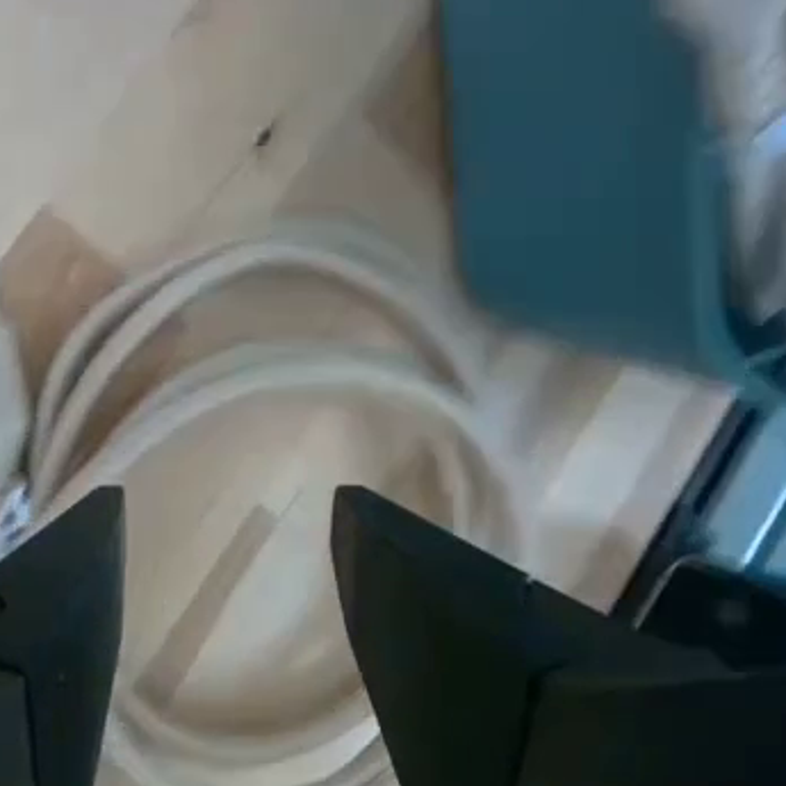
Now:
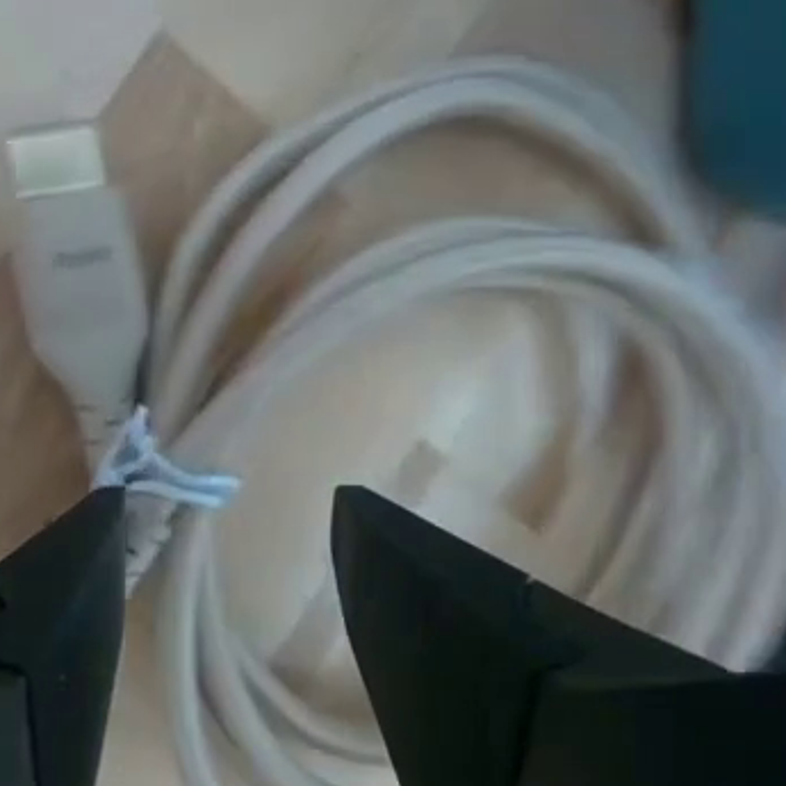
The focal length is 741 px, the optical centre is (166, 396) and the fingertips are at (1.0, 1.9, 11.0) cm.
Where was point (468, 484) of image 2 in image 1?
[297, 539]
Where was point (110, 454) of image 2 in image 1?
[0, 515]
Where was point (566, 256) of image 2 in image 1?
[366, 365]
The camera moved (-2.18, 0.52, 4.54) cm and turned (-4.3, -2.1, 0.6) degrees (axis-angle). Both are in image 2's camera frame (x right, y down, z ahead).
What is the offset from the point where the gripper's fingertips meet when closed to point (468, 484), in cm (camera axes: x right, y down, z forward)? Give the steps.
Same point in image 1: (297, 539)
Lens distortion: small
Without the rotation = (297, 539) rotated by (4.3, 2.1, -0.6) degrees = (325, 481)
Shift in x = 325 - 468 = -143 px
Pixels from centre = 325 - 166 = 159 px
Depth = (focal length * move right - pixels from centre * move ahead) / shift = (741 * (-2.18) - 159 * 4.54) / (-143) = (-1615.38 - 721.86) / (-143) = -2337.24 / (-143) = 16.3 cm
Right of the camera = (x - centre x) * depth / focal length = (468 - 166) * 16.3 / 741 = 6.6 cm
Down from the camera = (y - centre y) * depth / focal length = (484 - 396) * 16.3 / 741 = 1.9 cm
From the fingertips = (right, down, depth) - fingertips = (6.6, 1.9, 16.3) - (1.0, 1.9, 11.0) = (5.6, 0.0, 5.3) cm
Between the fingers? no
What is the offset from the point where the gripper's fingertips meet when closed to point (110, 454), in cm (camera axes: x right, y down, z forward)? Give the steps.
Same point in image 1: (0, 515)
Lens distortion: small
Without the rotation = (0, 515) rotated by (4.3, 2.1, -0.6) degrees = (31, 459)
Shift in x = 31 - 110 = -79 px
Pixels from centre = 31 - 166 = -135 px
Depth = (focal length * move right - pixels from centre * move ahead) / shift = (741 * (-2.18) - (-135) * 4.54) / (-79) = (-1615.38 - (-612.9)) / (-79) = -1002.48 / (-79) = 12.7 cm
Right of the camera = (x - centre x) * depth / focal length = (110 - 166) * 12.7 / 741 = -1.0 cm
Down from the camera = (y - centre y) * depth / focal length = (454 - 396) * 12.7 / 741 = 1.0 cm
From the fingertips = (right, down, depth) - fingertips = (-1.0, 1.0, 12.7) - (1.0, 1.9, 11.0) = (-2.0, -0.9, 1.7) cm
Between the fingers? no
